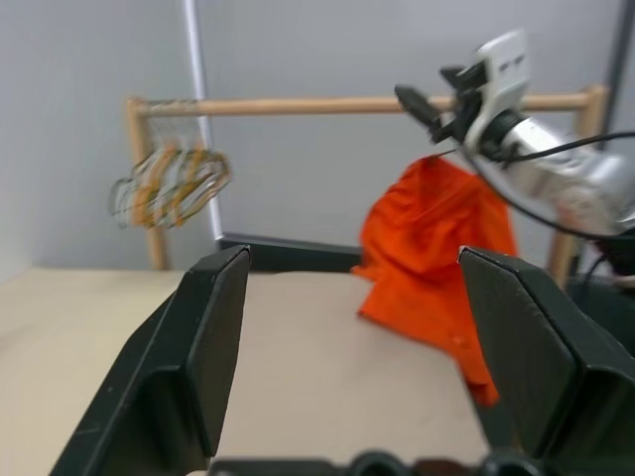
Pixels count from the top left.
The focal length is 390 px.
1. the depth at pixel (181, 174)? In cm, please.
It's 67 centimetres away.
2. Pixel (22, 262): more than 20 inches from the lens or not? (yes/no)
Yes.
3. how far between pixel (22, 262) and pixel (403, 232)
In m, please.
That's roughly 0.71 metres.
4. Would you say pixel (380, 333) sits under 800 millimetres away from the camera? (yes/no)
Yes.
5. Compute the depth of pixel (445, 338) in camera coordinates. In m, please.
I'd estimate 0.53 metres.
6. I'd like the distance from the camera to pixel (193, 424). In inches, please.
3 inches from the camera.
